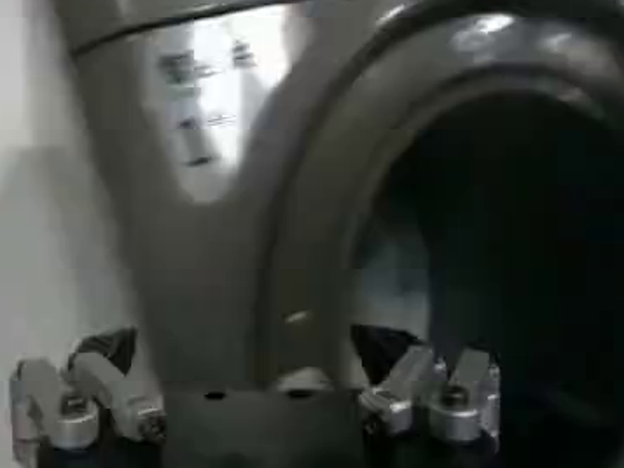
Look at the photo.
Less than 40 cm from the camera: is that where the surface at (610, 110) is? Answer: nope
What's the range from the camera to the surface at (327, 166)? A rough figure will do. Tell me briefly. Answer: It's roughly 42 cm from the lens.
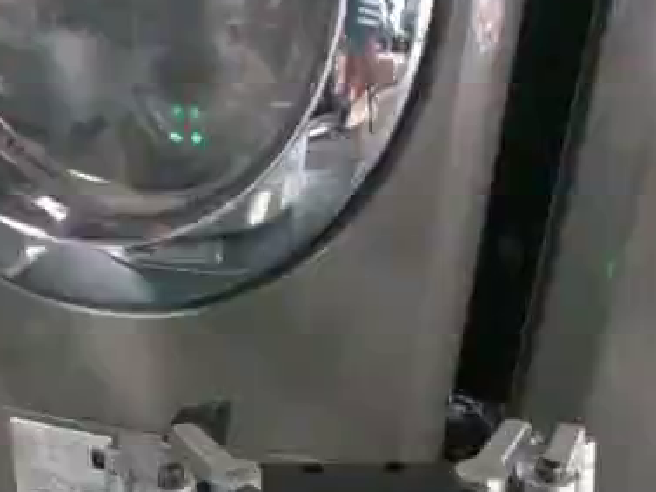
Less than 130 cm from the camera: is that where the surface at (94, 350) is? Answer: yep
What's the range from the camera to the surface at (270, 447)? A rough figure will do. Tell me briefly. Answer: It's roughly 53 cm from the lens.
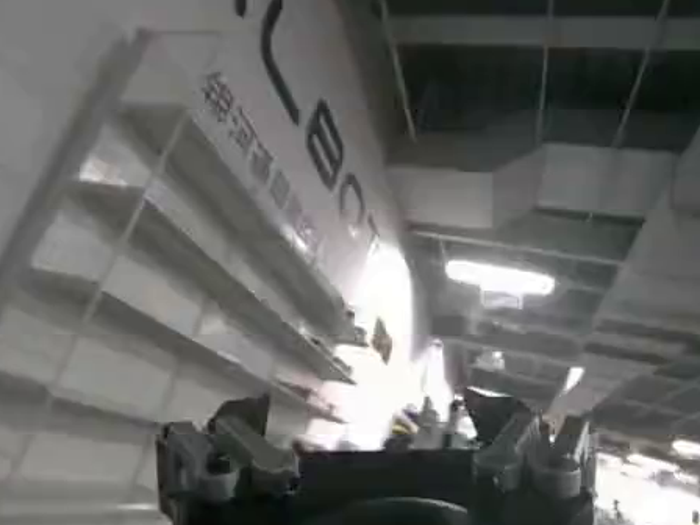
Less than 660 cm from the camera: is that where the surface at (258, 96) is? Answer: yep
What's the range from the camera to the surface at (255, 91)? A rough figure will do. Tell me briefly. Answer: It's roughly 278 cm from the lens.
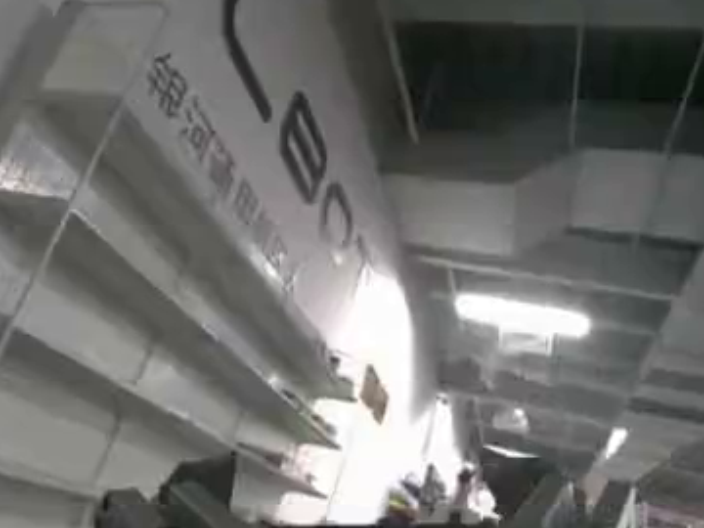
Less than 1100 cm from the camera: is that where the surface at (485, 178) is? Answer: yep
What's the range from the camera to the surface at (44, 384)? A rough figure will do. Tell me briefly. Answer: It's roughly 209 cm from the lens.
